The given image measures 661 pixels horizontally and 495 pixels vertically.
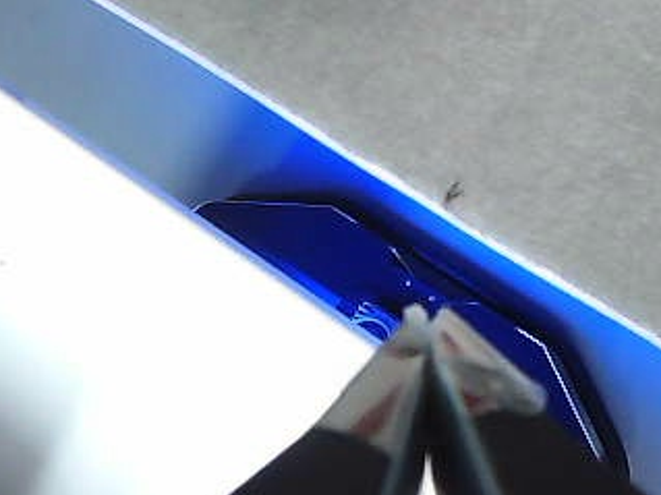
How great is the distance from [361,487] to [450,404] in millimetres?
21

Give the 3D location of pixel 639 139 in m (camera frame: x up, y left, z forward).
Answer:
(0.037, -0.106, 0.311)

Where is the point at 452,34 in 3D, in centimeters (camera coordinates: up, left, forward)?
(7.8, -4.4, 33.3)

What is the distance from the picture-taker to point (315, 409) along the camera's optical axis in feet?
1.12

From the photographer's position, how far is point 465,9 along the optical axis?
1.091 ft

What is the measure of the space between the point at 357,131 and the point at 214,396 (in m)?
0.11

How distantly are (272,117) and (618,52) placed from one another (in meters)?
0.13

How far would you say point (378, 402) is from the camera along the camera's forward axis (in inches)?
4.12

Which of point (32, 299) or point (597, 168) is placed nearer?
point (597, 168)

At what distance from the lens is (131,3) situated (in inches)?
14.70

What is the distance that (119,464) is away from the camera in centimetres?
36.4

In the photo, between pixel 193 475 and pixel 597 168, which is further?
pixel 193 475

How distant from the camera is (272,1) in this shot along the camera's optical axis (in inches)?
14.01

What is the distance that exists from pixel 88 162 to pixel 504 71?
167 mm

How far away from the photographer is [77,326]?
14.66 inches

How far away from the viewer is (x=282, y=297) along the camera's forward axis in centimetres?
34.9

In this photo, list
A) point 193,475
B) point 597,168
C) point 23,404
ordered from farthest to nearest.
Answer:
point 23,404, point 193,475, point 597,168

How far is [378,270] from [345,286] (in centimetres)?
4.7

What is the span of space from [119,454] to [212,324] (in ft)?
0.19

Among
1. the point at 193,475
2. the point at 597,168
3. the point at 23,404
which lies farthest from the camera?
the point at 23,404

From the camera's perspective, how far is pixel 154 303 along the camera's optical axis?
364 mm

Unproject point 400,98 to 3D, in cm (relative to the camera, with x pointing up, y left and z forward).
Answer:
(5.5, -2.6, 33.8)
